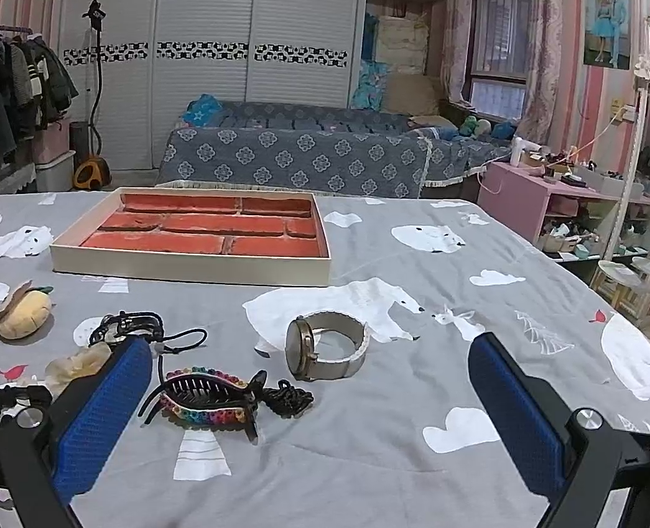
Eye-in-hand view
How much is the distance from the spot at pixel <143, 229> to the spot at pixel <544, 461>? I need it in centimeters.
My estimate is 55.1 cm.
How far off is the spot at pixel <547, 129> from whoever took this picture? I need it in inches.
Its depth is about 86.9 in.
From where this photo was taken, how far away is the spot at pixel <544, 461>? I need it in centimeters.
Around 6.5 cm.
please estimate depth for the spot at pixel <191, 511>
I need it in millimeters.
175 mm, roughly.
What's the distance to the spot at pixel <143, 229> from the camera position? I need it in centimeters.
Approximately 51.2 cm.
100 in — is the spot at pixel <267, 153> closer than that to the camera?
yep
